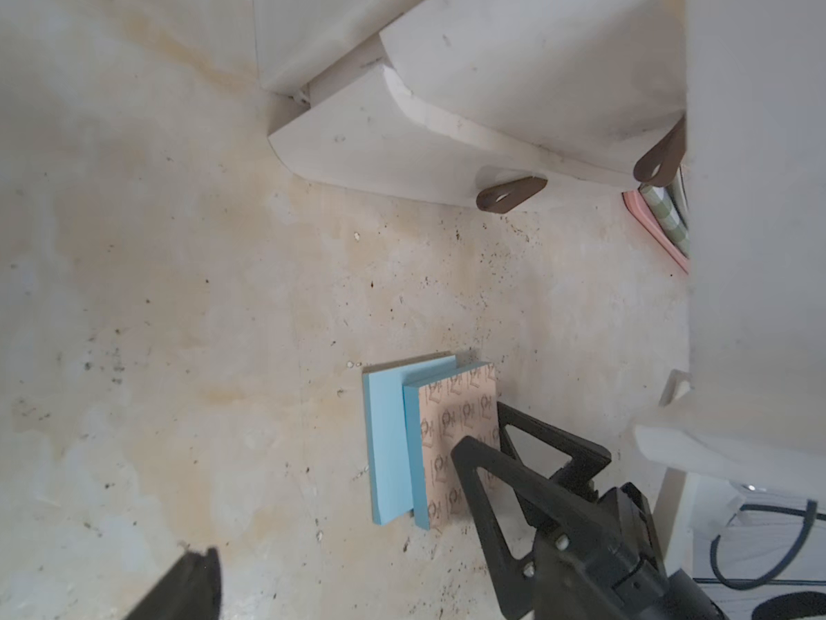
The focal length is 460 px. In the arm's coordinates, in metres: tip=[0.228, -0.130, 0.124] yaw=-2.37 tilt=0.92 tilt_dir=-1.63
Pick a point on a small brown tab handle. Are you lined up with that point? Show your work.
Small brown tab handle: pixel (502, 198)
Spot straight below the gripper: (156, 469)
Gap right in the image ~ 0.167 m
Gap up in the image ~ 0.120 m
Image right, in the arm's axes = (cos(yaw), sin(yaw)) = (cos(-2.37), sin(-2.37)) = (-0.717, -0.697)
Image up, in the arm's axes = (-sin(yaw), cos(yaw)) = (0.697, -0.717)
Move = gap right * image right + gap up * image up = 0.167 * (-0.717, -0.697) + 0.120 * (0.697, -0.717) = (-0.036, -0.202) m
New position = tip + move = (0.228, -0.130) + (-0.036, -0.202) = (0.192, -0.332) m
Distance to move = sqrt((-0.036)**2 + (-0.202)**2) = 0.205 m
Lined up (within 0.02 m)? 0.205 >= 0.02, so no
